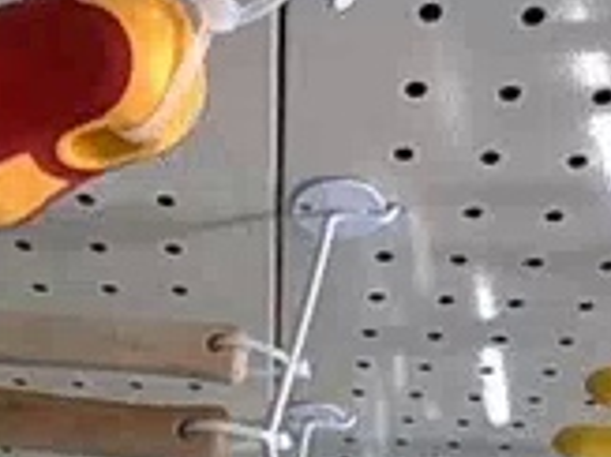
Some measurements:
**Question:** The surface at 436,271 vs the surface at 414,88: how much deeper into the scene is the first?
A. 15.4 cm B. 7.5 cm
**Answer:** B

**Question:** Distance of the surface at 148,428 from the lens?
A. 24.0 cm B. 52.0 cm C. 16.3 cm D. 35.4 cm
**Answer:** A

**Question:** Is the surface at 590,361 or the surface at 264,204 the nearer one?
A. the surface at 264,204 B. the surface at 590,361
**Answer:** A

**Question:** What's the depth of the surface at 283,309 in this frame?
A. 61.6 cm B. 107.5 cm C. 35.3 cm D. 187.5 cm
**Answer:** C

